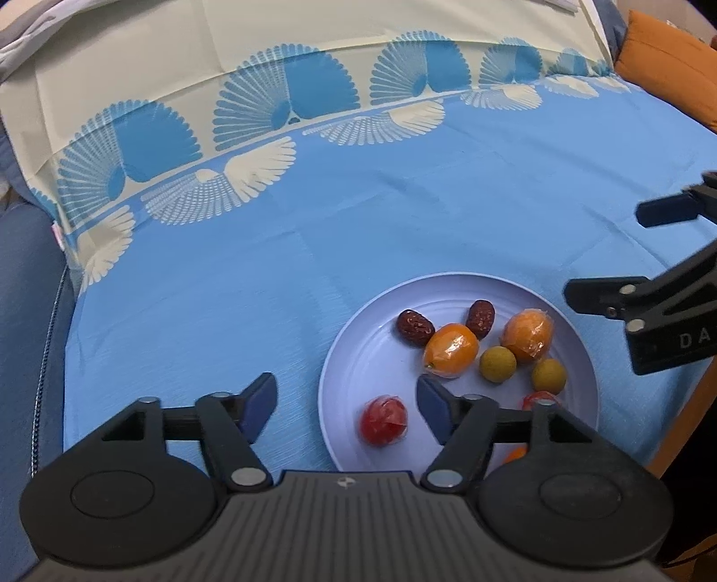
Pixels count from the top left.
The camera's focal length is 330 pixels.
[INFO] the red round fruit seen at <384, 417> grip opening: 3 cm
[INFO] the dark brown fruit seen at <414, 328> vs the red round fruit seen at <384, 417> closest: The red round fruit
